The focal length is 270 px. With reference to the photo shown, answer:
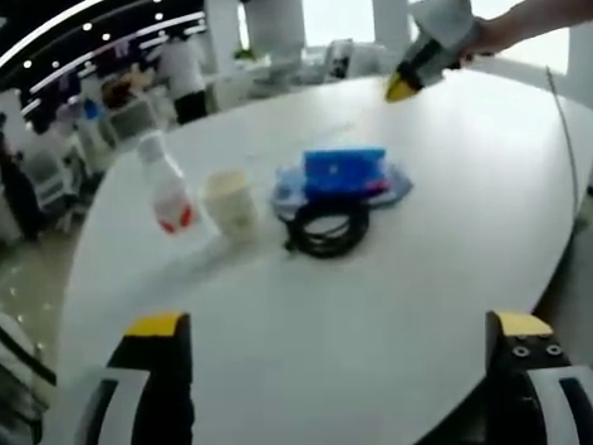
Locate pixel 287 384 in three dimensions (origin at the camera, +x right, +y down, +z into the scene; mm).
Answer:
(-13, 142, 205)

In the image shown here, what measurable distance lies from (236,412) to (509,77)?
2.701m

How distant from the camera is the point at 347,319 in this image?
0.806 feet

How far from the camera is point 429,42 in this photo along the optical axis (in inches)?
10.53

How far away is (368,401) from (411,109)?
0.785m

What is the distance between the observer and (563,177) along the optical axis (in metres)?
0.325

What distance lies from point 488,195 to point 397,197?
0.156 m

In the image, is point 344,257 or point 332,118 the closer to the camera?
point 344,257

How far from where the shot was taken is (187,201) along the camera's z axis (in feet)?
0.960

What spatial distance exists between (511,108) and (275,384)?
1074mm

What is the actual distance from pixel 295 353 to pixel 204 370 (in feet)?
0.310

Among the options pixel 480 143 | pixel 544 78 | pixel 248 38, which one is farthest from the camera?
pixel 248 38

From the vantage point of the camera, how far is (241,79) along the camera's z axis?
284.4 centimetres

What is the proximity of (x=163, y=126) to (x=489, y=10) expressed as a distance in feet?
10.496

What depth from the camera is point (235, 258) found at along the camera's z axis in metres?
0.342

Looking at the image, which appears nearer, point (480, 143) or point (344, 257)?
point (344, 257)

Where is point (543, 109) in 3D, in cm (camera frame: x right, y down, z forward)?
(98.2, -44.7, 65.4)

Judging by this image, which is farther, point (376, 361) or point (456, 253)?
point (456, 253)

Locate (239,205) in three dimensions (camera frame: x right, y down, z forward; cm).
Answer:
(-7.1, -2.0, 32.5)

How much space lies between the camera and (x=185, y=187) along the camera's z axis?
291 mm

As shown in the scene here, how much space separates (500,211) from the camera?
307 millimetres

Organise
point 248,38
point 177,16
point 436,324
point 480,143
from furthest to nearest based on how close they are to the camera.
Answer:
point 248,38, point 177,16, point 480,143, point 436,324

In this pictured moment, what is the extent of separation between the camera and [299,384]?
0.203 metres
